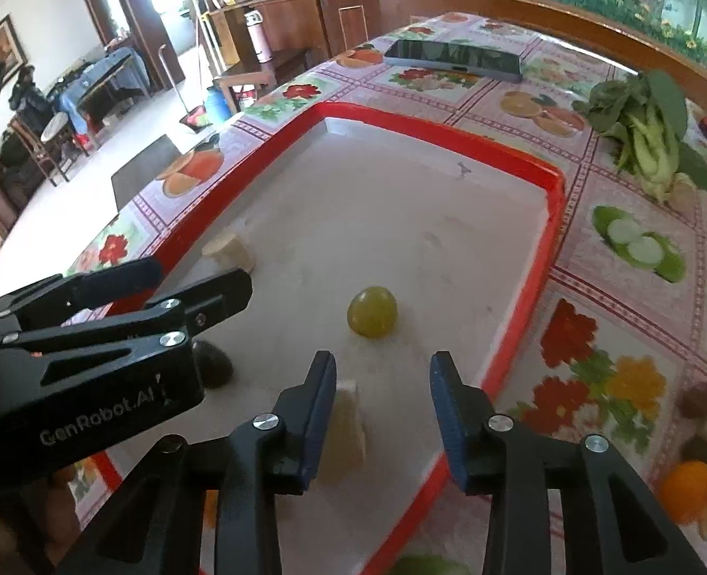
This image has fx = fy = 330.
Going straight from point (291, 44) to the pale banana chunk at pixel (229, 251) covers 150.1 cm.
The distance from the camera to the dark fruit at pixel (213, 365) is 15.0 cm.
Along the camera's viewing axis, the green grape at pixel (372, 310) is 15.2 cm out.
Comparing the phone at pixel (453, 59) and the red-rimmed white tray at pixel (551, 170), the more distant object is the phone.
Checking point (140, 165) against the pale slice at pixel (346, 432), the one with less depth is the pale slice at pixel (346, 432).
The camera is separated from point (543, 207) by 17.8 cm.
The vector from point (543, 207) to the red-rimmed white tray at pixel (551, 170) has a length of 2.5 cm.
